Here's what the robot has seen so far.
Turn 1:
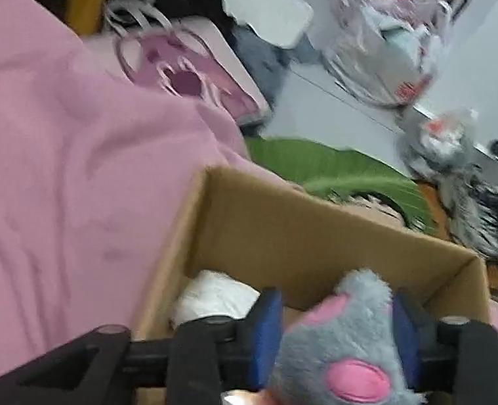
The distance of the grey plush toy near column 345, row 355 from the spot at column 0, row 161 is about 23.7 cm.
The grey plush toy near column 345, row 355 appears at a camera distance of 19.8 cm.
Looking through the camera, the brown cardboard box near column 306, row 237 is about 25.3 cm away.
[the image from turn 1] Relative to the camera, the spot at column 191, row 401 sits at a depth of 7.4 cm.
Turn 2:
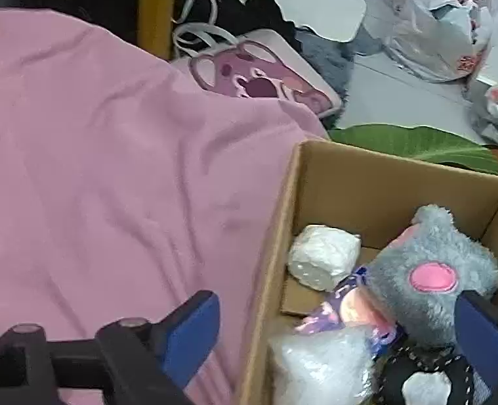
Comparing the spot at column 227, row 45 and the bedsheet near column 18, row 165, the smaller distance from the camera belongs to the bedsheet near column 18, row 165.
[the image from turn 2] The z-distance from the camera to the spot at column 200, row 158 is 39.3 cm.
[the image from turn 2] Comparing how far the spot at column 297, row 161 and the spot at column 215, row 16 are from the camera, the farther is the spot at column 215, row 16.
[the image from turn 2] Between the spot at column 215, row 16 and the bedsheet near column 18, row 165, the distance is 86.5 cm.
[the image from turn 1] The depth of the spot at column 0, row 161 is 28.4 cm.
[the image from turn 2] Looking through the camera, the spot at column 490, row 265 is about 26.9 cm away.
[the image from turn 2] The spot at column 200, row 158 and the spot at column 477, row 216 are 21.8 cm apart.
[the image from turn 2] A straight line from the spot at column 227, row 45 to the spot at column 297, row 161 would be 85.4 cm long.
